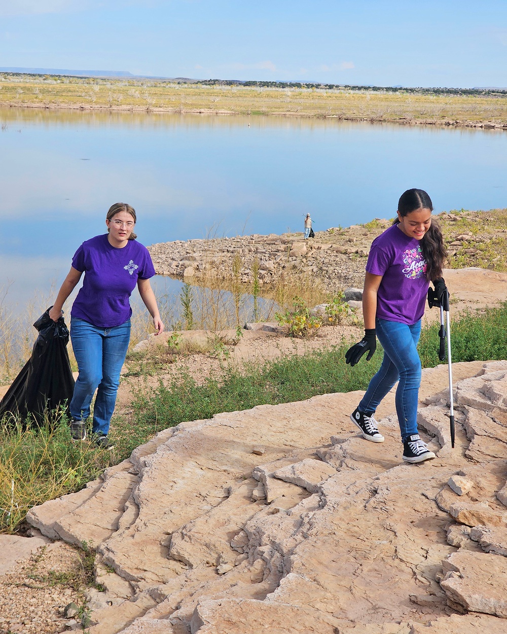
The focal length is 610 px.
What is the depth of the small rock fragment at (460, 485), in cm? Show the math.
Endpoints: (451, 476), (468, 491)
Real size ≈ 12.5 cm
Apparent size = √((468 - 451)² + (491 - 476)²) = 23 px
Distance = focal length × real size / apparent size = 610 × 12.5 / 23 = 331.5 cm
